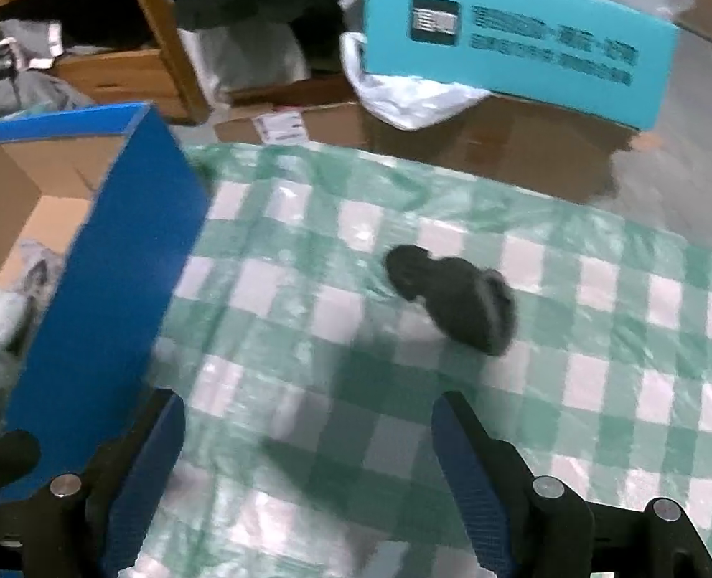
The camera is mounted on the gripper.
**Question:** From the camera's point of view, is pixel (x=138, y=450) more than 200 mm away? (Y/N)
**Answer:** N

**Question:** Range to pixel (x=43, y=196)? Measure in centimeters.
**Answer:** 37.2 cm.

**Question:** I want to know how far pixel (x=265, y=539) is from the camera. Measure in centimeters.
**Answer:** Roughly 22.8 cm.

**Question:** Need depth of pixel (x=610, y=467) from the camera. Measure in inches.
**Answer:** Its depth is about 9.5 in.

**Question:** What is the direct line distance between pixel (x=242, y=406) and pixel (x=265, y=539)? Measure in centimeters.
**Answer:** About 8.4 cm apart.

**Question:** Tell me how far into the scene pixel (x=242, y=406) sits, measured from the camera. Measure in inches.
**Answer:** I'd say 10.2 in.

